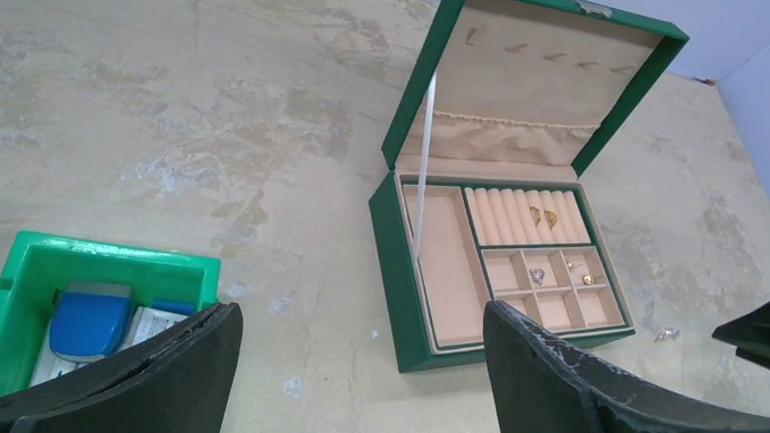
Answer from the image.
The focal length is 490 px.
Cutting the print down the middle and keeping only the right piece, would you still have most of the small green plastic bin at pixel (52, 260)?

no

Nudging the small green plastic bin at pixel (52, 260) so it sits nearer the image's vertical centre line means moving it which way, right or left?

right

